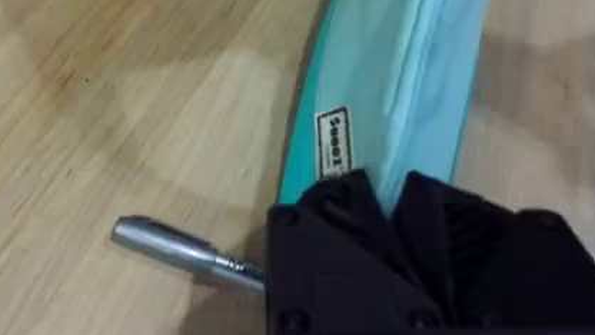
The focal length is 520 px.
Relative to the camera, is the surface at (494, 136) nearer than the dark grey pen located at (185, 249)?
No.
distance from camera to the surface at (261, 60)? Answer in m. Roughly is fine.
Depth: 0.29 meters.
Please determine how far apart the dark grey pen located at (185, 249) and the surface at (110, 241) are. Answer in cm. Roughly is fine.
Estimated: 3 centimeters.
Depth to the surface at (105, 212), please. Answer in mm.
225 millimeters.
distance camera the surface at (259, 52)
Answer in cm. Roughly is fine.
29 centimeters.
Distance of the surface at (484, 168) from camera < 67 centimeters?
Yes.
